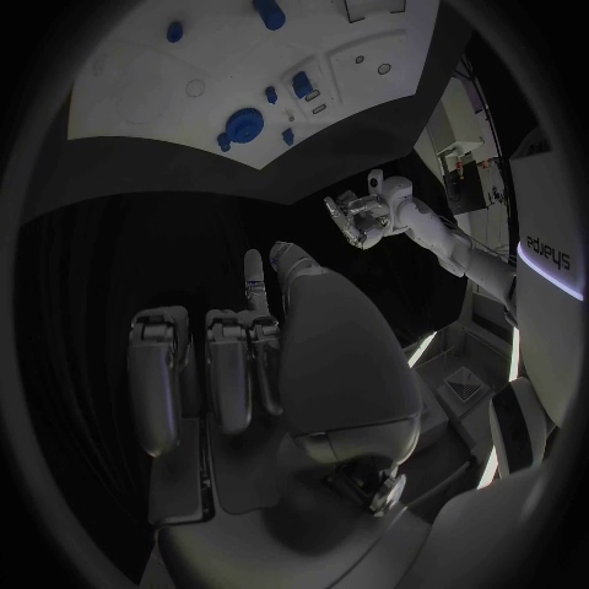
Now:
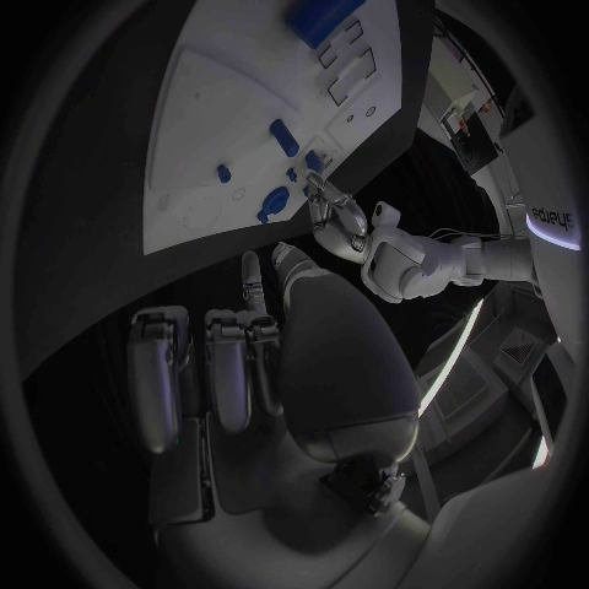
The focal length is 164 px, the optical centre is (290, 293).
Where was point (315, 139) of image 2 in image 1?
[312, 60]
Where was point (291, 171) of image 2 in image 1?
[271, 90]
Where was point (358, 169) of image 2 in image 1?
[350, 147]
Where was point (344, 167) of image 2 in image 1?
[335, 131]
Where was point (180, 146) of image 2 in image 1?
out of view
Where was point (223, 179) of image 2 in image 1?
[171, 37]
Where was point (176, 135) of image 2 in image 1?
out of view
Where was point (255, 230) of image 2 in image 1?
[215, 162]
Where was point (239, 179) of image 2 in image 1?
[198, 60]
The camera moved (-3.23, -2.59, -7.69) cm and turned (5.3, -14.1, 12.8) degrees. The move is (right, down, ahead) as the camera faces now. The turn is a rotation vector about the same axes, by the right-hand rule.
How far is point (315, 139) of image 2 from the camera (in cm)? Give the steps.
In image 1: (312, 60)
Lens distortion: too large to triangulate
Depth by eye ≈ 22.1 cm
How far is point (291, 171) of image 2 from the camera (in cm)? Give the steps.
In image 1: (271, 90)
Lens distortion: too large to triangulate
Depth by eye ≈ 26.2 cm
